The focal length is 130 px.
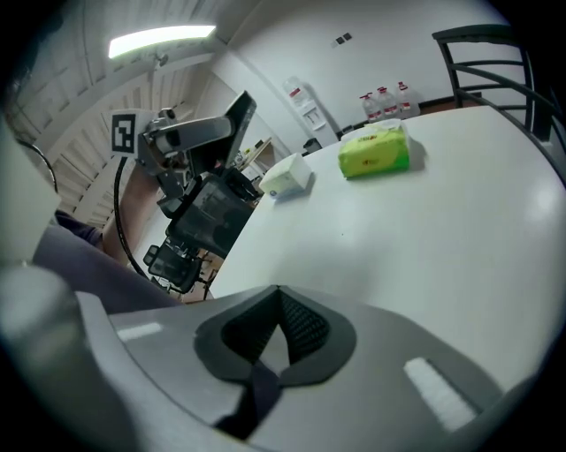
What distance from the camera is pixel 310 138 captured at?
2107mm

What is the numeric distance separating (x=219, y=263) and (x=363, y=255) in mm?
2732

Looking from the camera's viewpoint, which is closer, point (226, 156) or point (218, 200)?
point (226, 156)

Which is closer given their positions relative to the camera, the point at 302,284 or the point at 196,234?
the point at 302,284

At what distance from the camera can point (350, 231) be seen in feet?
0.648

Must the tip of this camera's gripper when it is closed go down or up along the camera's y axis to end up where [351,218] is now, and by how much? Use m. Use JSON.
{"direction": "up", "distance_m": 0.061}

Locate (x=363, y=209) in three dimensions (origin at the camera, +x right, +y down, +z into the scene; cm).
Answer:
(13.5, -2.3, 20.4)

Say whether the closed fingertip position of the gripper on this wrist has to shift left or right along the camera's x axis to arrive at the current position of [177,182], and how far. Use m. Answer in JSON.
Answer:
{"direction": "left", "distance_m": 0.156}

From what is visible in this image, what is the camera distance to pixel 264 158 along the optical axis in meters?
2.985

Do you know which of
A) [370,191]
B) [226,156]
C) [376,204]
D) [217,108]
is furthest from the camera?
[217,108]

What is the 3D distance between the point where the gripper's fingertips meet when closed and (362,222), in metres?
0.166

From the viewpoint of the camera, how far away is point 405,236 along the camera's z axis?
136 millimetres

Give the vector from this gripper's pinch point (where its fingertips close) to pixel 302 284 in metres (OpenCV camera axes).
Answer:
(0.040, 0.045, 0.094)

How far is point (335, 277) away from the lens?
173mm

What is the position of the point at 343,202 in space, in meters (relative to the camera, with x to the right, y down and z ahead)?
(0.117, -0.040, 0.242)

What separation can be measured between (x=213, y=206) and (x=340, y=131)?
214.7cm

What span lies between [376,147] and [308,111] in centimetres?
201.2

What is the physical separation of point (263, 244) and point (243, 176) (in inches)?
97.81

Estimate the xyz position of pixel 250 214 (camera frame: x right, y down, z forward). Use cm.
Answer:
(-24.5, -7.1, 101.9)

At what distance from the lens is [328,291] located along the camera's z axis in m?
0.167

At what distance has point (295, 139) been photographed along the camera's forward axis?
2.227 m

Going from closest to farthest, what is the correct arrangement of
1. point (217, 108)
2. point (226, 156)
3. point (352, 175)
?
1. point (226, 156)
2. point (352, 175)
3. point (217, 108)

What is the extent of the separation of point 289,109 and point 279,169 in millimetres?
2274

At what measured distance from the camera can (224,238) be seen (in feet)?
3.048

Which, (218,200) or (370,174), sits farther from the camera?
(218,200)

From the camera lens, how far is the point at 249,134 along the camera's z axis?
257.4 cm

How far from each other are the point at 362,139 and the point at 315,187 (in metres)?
0.157
